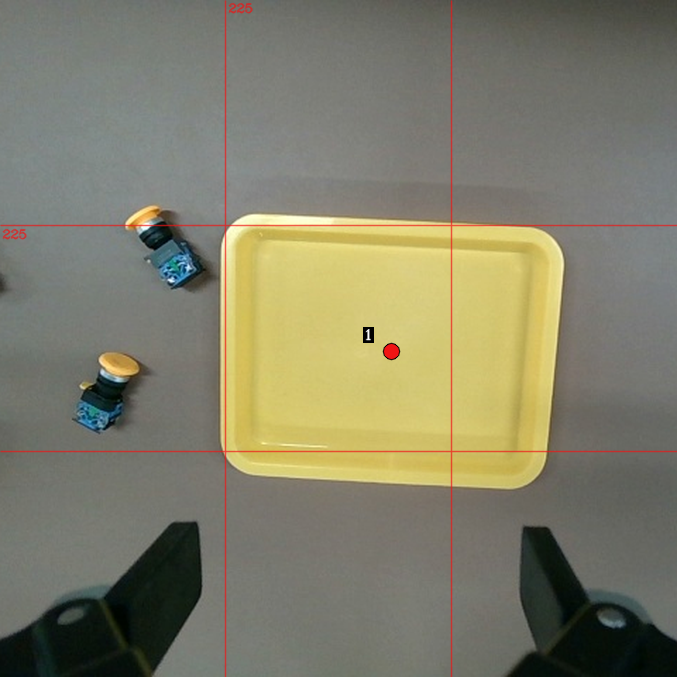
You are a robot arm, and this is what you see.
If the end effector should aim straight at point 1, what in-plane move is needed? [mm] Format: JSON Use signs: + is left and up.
{"left_mm": -3, "up_mm": 1}
